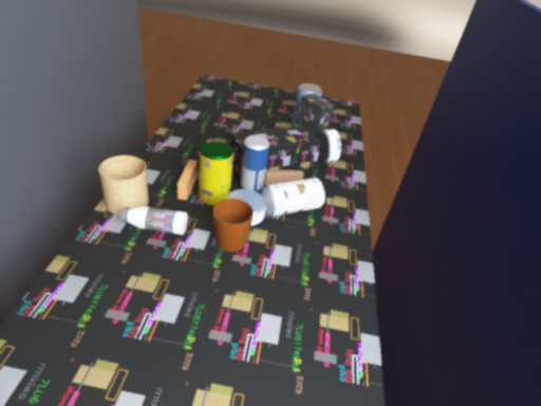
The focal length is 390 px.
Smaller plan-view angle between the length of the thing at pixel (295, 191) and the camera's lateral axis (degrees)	23
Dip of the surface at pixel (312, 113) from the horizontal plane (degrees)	90
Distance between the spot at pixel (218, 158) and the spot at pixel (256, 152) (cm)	7.9
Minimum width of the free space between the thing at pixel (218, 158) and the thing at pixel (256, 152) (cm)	2.3
